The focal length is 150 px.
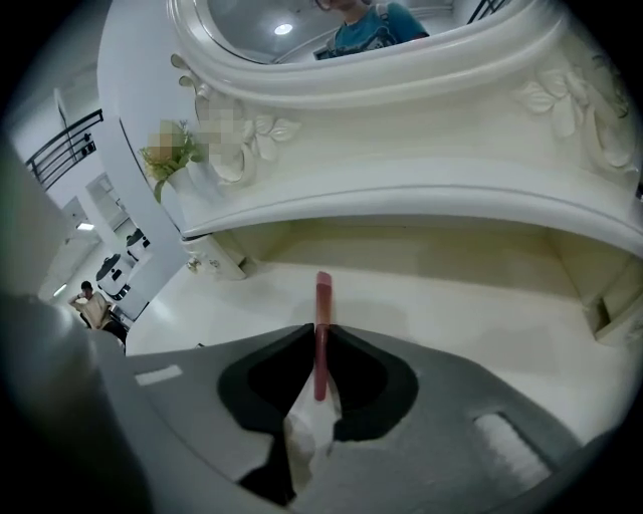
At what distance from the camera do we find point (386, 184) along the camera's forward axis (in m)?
0.06

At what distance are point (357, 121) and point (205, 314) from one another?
0.29m

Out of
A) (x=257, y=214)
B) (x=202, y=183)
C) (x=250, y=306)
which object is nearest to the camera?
(x=257, y=214)

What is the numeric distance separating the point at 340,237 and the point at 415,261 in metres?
0.10

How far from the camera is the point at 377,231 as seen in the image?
0.604ft

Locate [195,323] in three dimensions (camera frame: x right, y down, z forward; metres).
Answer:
(-0.168, 0.095, 0.157)

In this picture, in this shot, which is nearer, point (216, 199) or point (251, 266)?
point (251, 266)

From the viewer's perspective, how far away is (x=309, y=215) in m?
0.08

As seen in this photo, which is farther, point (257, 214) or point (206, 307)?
point (206, 307)

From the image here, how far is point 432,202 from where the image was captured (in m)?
0.05

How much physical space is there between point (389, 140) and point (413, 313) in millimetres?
155

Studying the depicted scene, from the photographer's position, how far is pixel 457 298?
0.09 meters

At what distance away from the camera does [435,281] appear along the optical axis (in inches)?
4.38

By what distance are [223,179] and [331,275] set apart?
0.953ft

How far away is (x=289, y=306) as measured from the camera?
141mm

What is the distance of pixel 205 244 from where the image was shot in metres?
0.16

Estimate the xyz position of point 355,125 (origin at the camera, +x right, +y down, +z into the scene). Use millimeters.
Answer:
(33, -126, 122)
